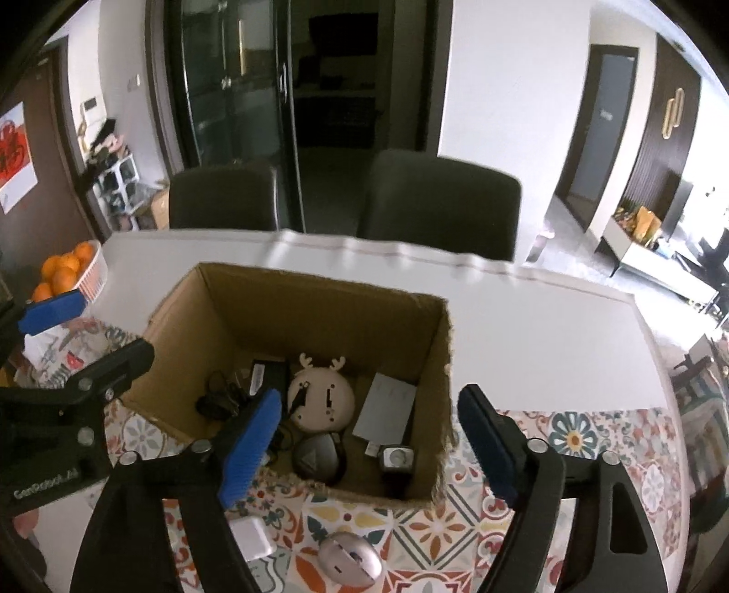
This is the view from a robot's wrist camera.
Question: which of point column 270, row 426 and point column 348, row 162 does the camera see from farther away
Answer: I think point column 348, row 162.

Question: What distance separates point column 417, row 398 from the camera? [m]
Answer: Looks like 0.267 metres.

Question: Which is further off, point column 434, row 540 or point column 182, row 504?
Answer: Point column 434, row 540 is farther.

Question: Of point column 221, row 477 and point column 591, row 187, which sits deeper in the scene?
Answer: Point column 591, row 187 is the farther one.

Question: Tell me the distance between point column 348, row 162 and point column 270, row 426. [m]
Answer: Just about 3.023 metres.

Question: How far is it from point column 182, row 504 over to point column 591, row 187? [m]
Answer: roughly 3.598 metres

